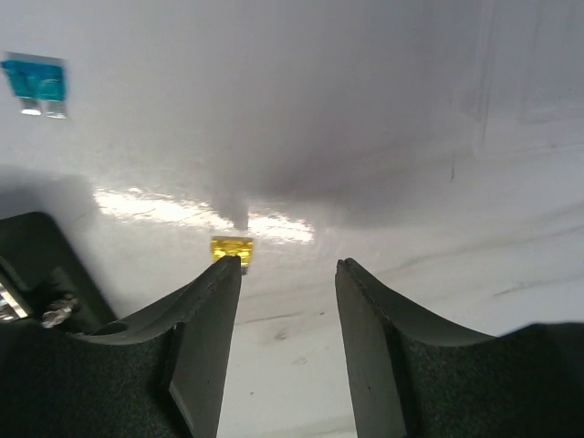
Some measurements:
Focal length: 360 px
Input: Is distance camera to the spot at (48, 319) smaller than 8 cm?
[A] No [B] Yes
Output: [A]
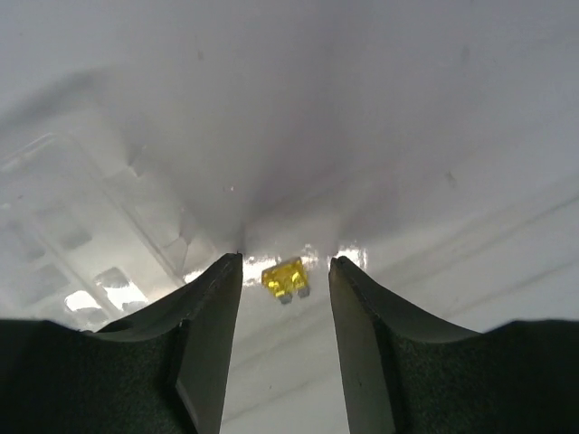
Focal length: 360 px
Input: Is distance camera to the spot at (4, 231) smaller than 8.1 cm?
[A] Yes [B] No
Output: [B]
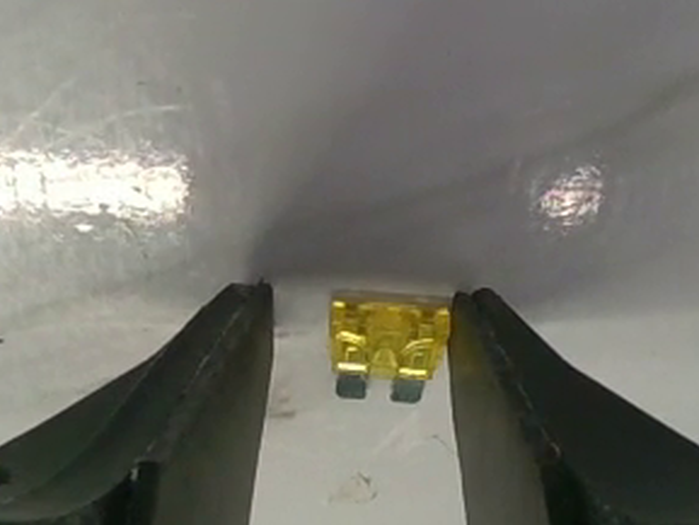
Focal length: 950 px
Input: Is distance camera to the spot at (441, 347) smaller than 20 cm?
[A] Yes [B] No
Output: [A]
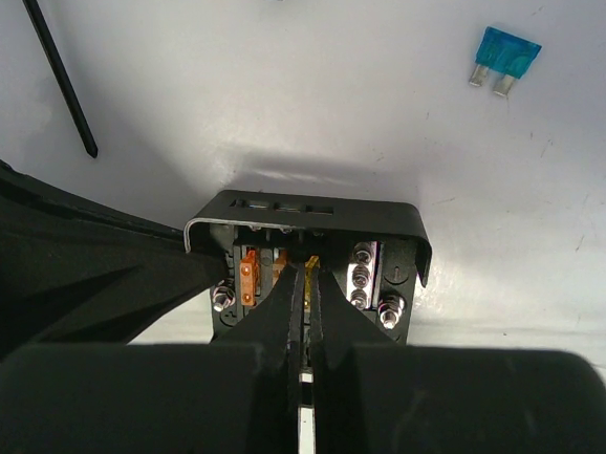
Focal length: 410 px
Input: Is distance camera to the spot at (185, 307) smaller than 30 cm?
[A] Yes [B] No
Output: [A]
